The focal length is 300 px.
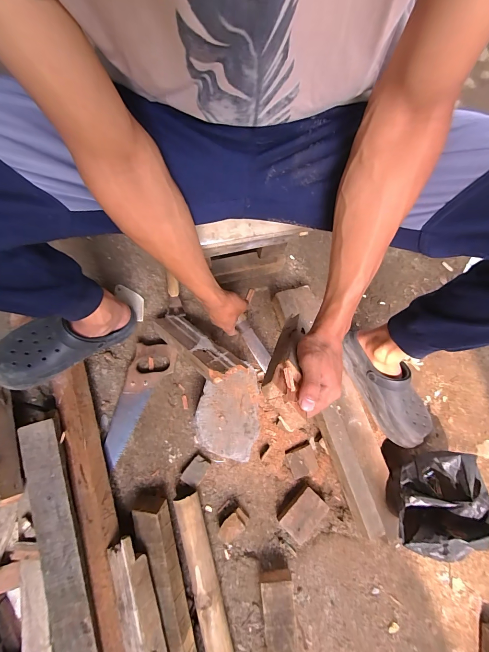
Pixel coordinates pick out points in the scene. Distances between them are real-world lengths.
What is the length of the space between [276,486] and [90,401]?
0.439m

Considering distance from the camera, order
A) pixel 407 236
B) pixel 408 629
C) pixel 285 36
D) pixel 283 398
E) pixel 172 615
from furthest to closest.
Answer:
pixel 408 629 > pixel 172 615 > pixel 407 236 > pixel 283 398 > pixel 285 36

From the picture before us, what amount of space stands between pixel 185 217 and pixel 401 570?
31.30 inches

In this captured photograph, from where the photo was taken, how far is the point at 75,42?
0.722ft

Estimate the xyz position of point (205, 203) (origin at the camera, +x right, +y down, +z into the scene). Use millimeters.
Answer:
(-53, -165, 414)

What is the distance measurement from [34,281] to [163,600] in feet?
1.875

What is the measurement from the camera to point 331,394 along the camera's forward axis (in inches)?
14.59

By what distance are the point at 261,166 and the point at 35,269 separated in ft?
1.035

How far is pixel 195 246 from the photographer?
0.418 m

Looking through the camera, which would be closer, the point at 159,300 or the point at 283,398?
the point at 283,398

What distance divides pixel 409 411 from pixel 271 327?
34.1 centimetres

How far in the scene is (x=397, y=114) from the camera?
27.6cm

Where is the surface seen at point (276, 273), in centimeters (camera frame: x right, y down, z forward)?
(8.3, -13.5, 78.5)

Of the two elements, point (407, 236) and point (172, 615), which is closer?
point (407, 236)

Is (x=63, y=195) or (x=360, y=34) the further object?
(x=63, y=195)

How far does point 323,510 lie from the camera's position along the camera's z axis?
62.6 cm

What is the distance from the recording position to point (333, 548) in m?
0.629

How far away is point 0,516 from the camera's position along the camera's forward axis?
585 mm

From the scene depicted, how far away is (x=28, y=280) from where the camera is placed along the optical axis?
389 mm

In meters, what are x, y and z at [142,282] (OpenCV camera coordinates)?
(-0.252, -0.107, 0.756)

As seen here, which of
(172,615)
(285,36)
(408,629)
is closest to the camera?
(285,36)

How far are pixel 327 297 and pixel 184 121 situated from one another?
10.29 inches

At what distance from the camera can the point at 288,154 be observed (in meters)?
0.369
